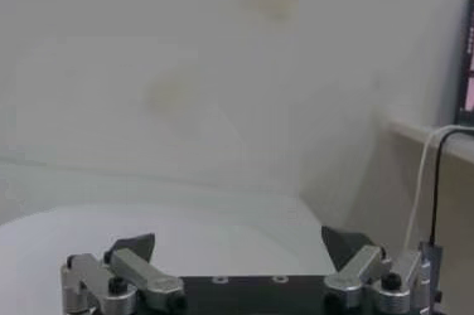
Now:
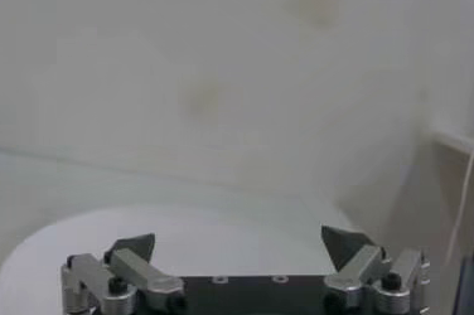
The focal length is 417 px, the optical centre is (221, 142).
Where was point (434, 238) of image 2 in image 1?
[395, 226]
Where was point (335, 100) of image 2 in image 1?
[295, 92]
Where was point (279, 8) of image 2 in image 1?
[236, 1]
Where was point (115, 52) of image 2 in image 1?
[70, 48]
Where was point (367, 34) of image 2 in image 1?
[324, 27]
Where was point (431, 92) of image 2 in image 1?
[388, 83]
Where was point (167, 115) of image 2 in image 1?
[126, 112]
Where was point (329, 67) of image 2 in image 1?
[288, 60]
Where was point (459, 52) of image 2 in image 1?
[413, 43]
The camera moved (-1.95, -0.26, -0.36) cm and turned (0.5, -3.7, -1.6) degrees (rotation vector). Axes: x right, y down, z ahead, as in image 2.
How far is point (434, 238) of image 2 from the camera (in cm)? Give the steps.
In image 1: (395, 226)
Lens distortion: small
Corrected for the turn = (395, 226) rotated by (-0.5, 3.7, 1.6) degrees = (425, 238)
Shift in x = 425 - 434 = -9 px, too small to triangulate
Depth by eye ≈ 75.5 cm
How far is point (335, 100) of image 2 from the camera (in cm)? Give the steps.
In image 1: (295, 92)
Lens distortion: small
Corrected for the turn = (295, 92) rotated by (-0.5, 3.7, 1.6) degrees = (324, 98)
Shift in x = 324 - 335 = -11 px
Pixels from centre = 324 - 221 = 103 px
Depth = (focal length × move right - pixels from centre × move ahead) / shift = (417 × (-1.95) - 103 × (-0.36)) / (-11) = (-813.15 - (-37.08)) / (-11) = -776.07 / (-11) = 70.6 cm
